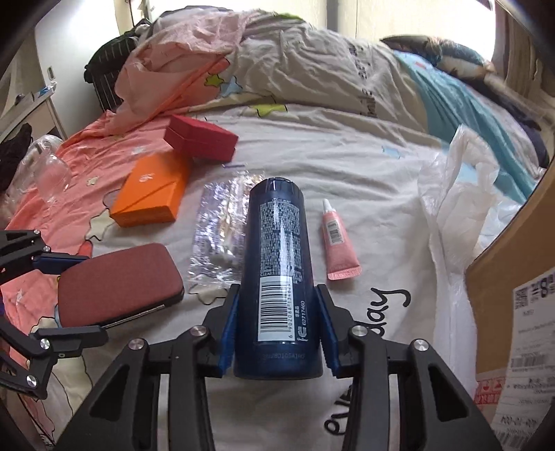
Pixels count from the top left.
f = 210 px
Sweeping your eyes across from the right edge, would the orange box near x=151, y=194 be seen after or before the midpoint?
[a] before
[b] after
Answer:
[b]
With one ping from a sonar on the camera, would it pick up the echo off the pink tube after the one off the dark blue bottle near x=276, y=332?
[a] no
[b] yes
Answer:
[b]
